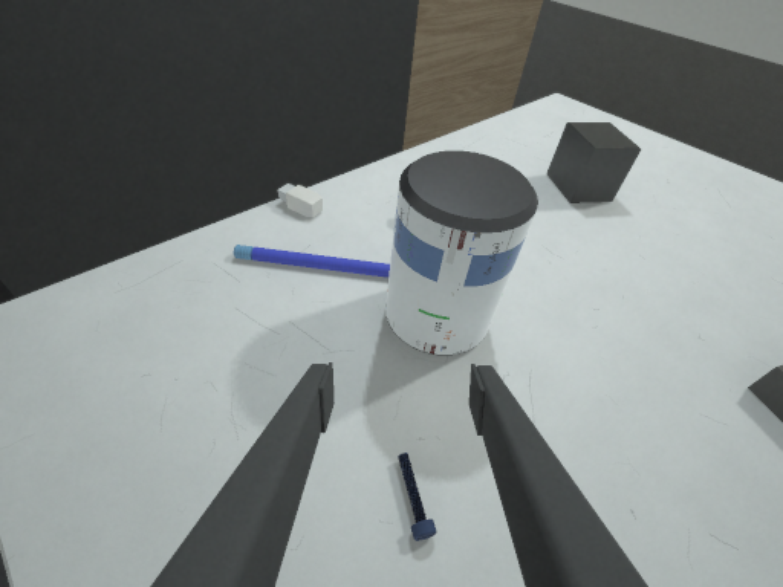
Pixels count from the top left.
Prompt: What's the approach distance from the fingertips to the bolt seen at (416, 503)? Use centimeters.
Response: 3.3 centimeters

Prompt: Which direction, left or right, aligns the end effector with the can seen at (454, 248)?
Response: right

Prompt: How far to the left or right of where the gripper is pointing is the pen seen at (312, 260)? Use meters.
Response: 0.068 meters left

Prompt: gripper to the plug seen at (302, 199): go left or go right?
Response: left

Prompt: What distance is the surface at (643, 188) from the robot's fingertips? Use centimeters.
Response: 43.0 centimeters

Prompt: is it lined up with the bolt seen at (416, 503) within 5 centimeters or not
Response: no

